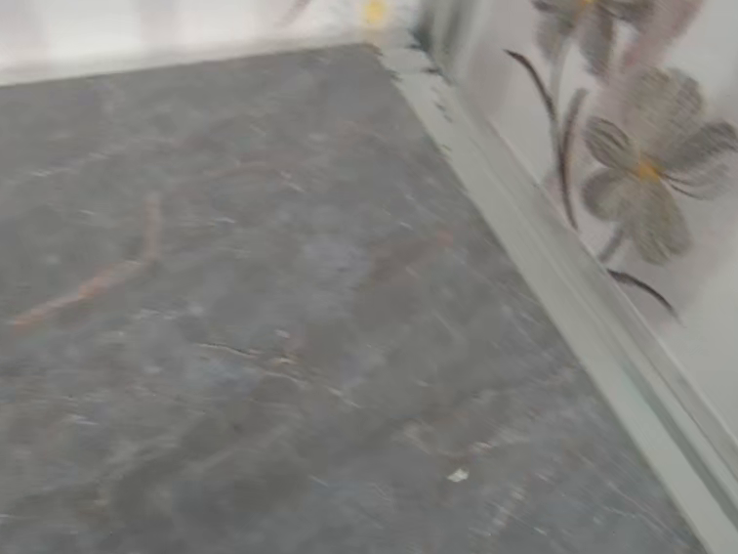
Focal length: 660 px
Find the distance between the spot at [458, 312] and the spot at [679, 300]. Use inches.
5.8 inches
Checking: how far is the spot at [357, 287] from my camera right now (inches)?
14.5 inches
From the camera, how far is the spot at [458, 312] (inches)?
14.6 inches
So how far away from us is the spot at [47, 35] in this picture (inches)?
16.5 inches
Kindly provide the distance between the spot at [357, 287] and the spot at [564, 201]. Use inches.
7.7 inches
